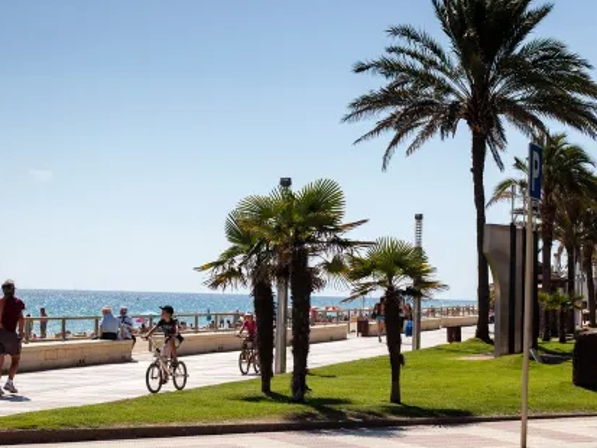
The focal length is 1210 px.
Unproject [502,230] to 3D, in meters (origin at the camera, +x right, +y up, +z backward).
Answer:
(5.06, -0.16, -30.05)

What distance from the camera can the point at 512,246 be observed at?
30.2 metres

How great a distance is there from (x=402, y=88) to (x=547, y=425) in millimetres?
22447

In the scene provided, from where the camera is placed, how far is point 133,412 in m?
15.0

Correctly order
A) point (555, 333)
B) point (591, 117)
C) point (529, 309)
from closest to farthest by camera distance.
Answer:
point (529, 309), point (591, 117), point (555, 333)

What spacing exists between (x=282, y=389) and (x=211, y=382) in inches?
181

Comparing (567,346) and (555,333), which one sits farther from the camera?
(555,333)

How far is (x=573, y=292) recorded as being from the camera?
2054 inches

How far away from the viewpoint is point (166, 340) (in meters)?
21.3

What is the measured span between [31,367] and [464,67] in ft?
53.7

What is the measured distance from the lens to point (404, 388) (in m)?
21.4

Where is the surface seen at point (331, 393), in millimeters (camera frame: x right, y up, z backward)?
(537, -2746, -19506)

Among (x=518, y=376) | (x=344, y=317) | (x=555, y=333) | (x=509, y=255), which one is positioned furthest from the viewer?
(x=344, y=317)

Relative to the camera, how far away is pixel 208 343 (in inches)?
1533

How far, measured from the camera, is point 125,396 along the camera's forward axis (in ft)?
66.6

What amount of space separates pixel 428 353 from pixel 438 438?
20606 mm

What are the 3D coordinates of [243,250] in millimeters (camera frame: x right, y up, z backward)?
(-892, -434, -19565)

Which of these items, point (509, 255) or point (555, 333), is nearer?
point (509, 255)

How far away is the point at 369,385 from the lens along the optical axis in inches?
863

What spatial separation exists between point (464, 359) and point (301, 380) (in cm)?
1443

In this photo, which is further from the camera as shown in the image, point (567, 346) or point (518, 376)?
point (567, 346)

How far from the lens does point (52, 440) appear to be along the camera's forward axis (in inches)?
512

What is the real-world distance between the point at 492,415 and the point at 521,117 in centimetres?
2070
